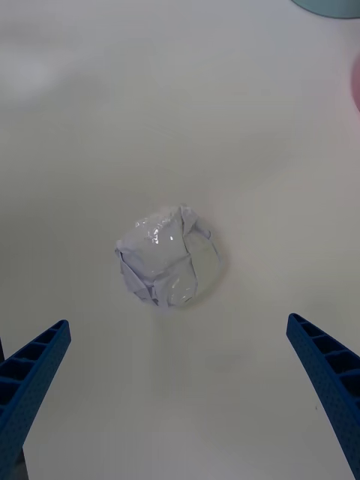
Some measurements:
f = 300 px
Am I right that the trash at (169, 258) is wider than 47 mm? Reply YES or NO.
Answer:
YES
